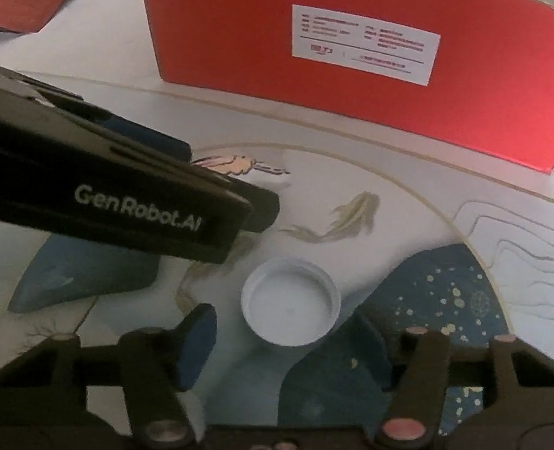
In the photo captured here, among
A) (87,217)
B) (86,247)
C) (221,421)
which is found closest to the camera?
(87,217)

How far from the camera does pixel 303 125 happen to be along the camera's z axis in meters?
0.240

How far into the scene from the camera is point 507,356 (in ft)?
0.249

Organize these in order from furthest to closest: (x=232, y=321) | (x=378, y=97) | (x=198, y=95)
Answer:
(x=198, y=95)
(x=378, y=97)
(x=232, y=321)

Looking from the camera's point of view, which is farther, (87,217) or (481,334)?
(481,334)

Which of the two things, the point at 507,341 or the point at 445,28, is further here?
the point at 445,28

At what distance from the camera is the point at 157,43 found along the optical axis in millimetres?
241

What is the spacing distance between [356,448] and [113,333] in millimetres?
138

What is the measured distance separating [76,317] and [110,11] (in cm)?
34.6

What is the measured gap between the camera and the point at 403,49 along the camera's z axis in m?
0.189

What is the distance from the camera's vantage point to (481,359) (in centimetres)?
8.3

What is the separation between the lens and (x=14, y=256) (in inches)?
7.32

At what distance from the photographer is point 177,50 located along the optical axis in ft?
0.794

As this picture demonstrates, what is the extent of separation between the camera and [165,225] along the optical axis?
93 mm

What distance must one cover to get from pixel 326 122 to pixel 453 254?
111mm

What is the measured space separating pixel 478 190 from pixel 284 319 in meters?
0.137

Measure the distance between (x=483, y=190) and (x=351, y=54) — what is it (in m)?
0.107

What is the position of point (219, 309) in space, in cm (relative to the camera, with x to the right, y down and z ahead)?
(-2.5, 3.6, 17.0)

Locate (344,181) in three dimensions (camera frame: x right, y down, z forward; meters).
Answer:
(0.036, -0.023, 0.213)

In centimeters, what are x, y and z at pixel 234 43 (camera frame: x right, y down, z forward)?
(-2.6, -10.9, 22.3)

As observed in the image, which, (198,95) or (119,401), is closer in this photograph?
(119,401)

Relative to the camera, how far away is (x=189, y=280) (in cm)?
17.9

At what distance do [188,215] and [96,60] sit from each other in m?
0.279
